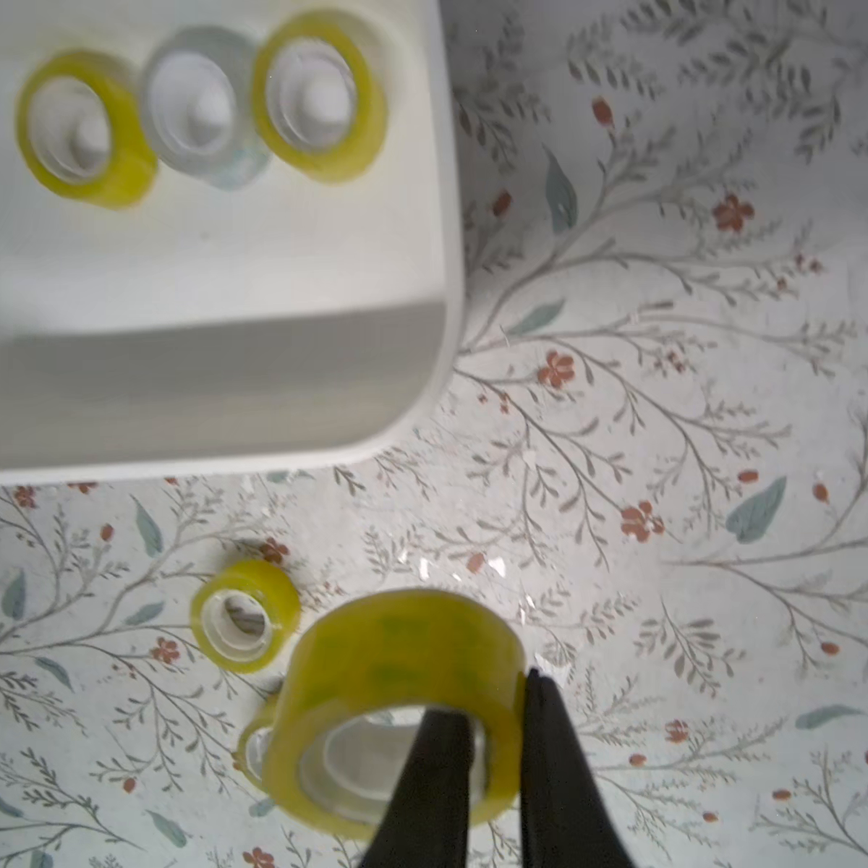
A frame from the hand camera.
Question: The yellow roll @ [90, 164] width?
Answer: 50 mm.

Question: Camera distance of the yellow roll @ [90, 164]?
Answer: 211 mm.

